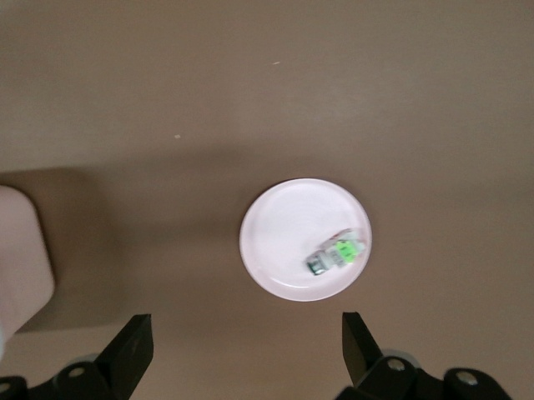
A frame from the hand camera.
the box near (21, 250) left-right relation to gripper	Left
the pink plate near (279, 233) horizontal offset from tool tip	Right: 3 centimeters
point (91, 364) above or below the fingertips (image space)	Below
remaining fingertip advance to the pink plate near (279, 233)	30 centimeters
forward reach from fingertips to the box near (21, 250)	26 centimeters
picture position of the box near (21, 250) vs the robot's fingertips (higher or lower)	Higher
